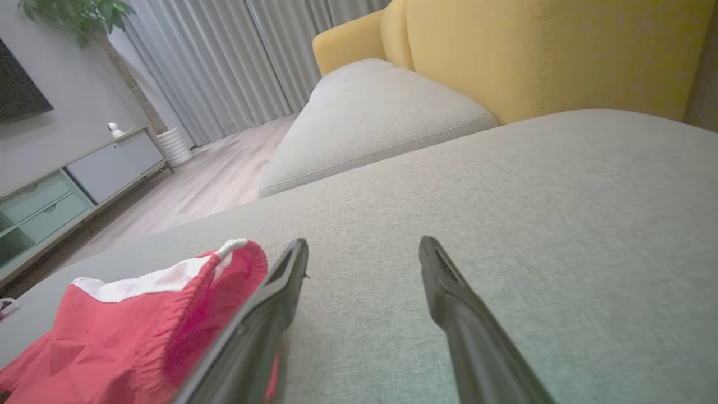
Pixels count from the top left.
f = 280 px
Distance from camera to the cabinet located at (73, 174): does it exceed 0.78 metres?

Yes.

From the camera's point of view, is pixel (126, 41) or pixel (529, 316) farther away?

pixel (126, 41)

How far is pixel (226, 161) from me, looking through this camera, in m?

2.46

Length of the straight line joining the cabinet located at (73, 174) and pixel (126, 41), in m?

2.18

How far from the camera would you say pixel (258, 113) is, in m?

3.56

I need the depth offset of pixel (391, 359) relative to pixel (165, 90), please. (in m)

-3.21

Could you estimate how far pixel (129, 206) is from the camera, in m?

2.29

